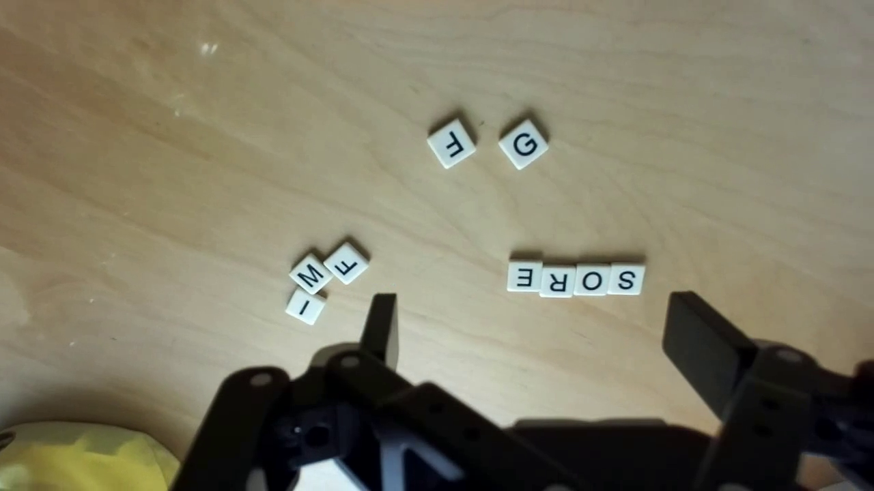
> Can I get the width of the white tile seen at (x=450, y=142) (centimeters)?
Looks like 1.9 cm.
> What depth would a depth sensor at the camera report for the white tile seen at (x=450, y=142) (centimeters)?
The white tile seen at (x=450, y=142) sits about 24.8 cm away.
